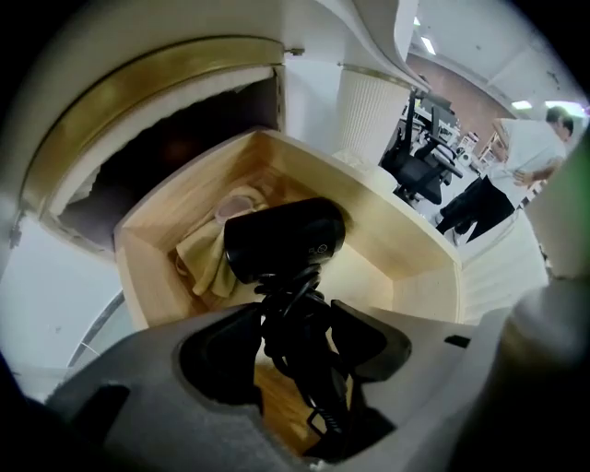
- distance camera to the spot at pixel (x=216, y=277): 15.3 cm
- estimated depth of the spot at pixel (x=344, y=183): 13.6 cm
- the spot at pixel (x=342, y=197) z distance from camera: 14.9 cm
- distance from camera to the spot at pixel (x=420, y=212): 117.7 cm
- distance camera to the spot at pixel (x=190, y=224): 16.9 cm
